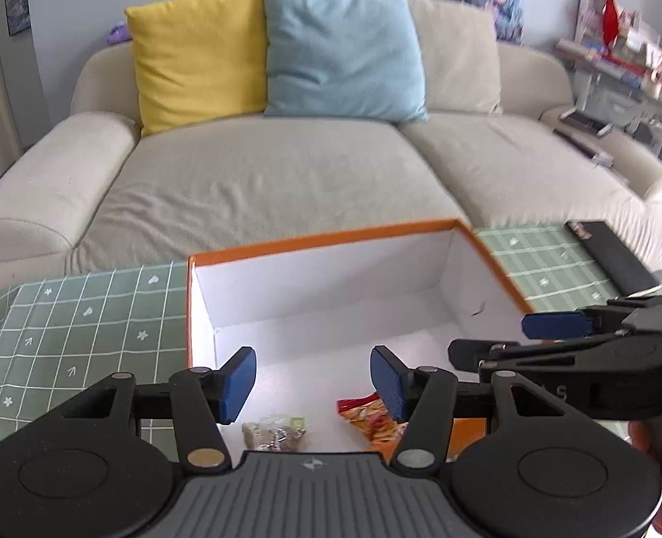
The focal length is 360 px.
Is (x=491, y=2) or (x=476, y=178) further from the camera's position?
(x=491, y=2)

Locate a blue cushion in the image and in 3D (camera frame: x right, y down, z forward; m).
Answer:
(339,50), at (0.030, -0.569, 0.810)

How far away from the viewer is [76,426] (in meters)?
0.058

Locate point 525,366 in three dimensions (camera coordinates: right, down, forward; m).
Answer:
(0.077, 0.038, 0.122)

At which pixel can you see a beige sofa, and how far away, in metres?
[272,175], 0.649 metres

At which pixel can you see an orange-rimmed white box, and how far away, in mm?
(320,240), 354 mm

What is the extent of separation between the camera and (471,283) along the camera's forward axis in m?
0.379

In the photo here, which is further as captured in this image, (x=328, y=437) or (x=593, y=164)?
(x=593, y=164)

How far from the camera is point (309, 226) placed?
0.560 metres

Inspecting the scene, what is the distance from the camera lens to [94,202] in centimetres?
62.3

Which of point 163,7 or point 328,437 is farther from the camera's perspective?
point 163,7

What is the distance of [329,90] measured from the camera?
842 millimetres

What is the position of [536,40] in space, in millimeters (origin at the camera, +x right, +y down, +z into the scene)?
(957, -1038, 1182)

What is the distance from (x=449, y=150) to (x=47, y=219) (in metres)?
0.870

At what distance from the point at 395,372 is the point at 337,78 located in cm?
89.5

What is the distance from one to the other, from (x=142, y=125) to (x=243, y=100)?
0.338 metres

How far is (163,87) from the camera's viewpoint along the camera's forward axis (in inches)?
31.57

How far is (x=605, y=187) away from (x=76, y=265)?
1243mm

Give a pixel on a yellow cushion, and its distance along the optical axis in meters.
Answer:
[196, 55], 0.786 meters

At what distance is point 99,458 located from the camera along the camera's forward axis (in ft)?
0.165

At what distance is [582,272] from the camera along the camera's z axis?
50.2cm
